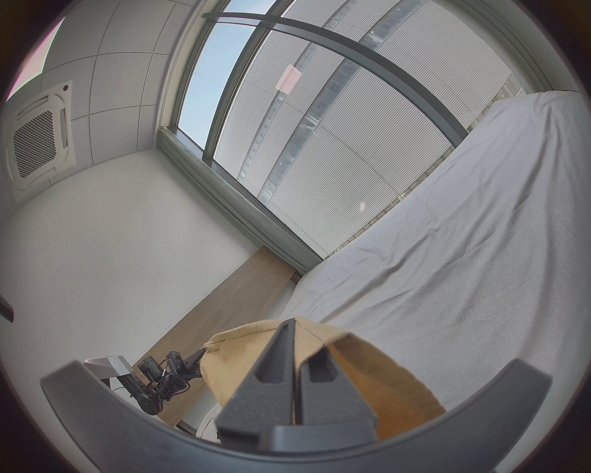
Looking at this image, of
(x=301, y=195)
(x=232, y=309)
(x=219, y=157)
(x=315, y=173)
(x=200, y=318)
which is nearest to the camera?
(x=200, y=318)

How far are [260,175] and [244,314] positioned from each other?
1146mm

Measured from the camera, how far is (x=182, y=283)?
3.234 ft

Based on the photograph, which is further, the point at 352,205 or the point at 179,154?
the point at 179,154

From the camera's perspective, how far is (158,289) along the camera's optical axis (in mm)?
860

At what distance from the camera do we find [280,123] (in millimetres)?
1077

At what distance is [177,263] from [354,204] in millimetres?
1406

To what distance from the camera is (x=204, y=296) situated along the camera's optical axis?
102.1 centimetres

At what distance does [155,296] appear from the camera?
0.821m

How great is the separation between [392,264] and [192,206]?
5.635ft

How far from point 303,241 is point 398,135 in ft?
3.623

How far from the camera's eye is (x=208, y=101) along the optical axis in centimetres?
123.9

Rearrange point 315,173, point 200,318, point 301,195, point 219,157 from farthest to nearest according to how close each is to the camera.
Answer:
point 219,157, point 301,195, point 315,173, point 200,318

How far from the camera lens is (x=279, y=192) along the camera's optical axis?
53.70 inches

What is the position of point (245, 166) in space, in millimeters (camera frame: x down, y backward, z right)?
(-660, -1406, -475)

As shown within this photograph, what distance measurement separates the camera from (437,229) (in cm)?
38.9

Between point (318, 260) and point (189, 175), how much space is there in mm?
1622

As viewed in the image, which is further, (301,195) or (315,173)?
(301,195)

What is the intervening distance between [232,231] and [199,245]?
36.8cm

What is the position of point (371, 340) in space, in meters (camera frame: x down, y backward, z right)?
(0.251, -0.325, 0.186)

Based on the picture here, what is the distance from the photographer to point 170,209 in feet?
4.181

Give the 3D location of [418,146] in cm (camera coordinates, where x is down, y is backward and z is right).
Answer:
(-55.6, -75.8, 76.0)

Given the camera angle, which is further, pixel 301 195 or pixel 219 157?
pixel 219 157
